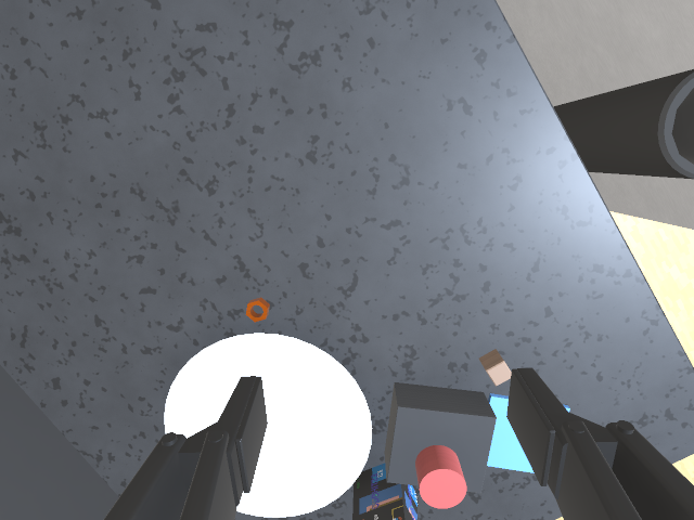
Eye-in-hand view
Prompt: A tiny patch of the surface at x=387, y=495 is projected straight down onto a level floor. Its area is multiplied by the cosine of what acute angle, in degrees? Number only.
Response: 90

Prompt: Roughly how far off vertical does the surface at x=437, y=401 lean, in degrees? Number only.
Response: 0

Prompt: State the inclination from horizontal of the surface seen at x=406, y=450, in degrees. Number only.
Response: 0

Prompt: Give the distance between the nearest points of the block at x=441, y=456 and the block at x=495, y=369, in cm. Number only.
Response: 2.1

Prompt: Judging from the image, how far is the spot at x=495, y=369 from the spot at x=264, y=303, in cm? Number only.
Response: 22.0

